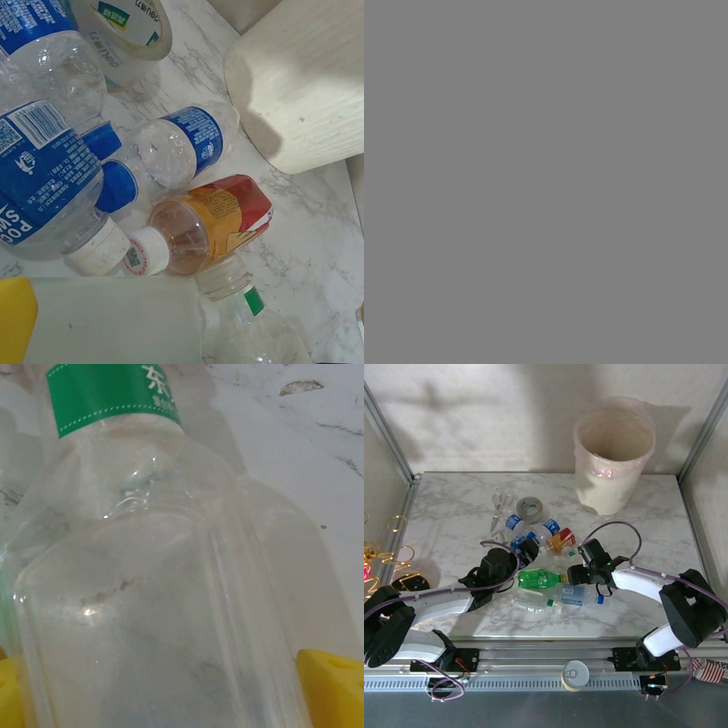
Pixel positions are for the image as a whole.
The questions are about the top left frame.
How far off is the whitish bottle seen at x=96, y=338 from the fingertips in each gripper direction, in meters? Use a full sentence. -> The hand-frame displacement from the fingertips to the whitish bottle seen at x=96, y=338 is 0.044 metres to the left, 0.051 metres down and 0.023 metres forward.
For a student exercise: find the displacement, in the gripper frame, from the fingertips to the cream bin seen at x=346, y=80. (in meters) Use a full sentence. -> Along the gripper's own axes, the cream bin seen at x=346, y=80 is offset from the fingertips by 0.152 metres to the right, 0.011 metres up and 0.287 metres forward.
